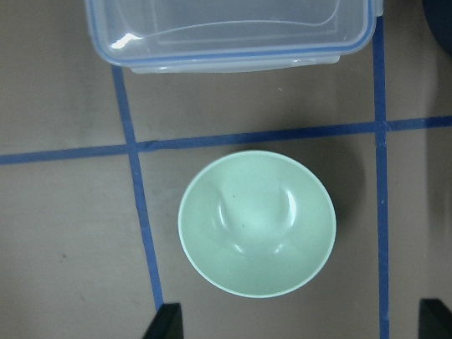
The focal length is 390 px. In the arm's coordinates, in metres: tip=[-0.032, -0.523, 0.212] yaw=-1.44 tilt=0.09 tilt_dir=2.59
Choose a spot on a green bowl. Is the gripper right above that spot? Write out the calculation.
Green bowl: pixel (257, 223)
Going straight down, the gripper lands at: (295, 191)
Offset right in the picture ≈ -0.038 m
Offset up in the picture ≈ -0.034 m
Picture right, in the arm's axes = (cos(yaw), sin(yaw)) = (cos(-1.44), sin(-1.44)) = (0.130, -0.991)
Picture up, in the arm's axes = (-sin(yaw), cos(yaw)) = (0.991, 0.130)
Move = offset right × picture right + offset up × picture up = -0.038 × (0.130, -0.991) + (-0.034) × (0.991, 0.130) = (-0.039, 0.033) m
Goal = tip + move = (-0.032, -0.523) + (-0.039, 0.033) = (-0.071, -0.490) m
Length of the move = √((-0.039)² + 0.033²) = 0.051 m
Lined up (within 0.02 m)? 0.051 ≥ 0.02, so no
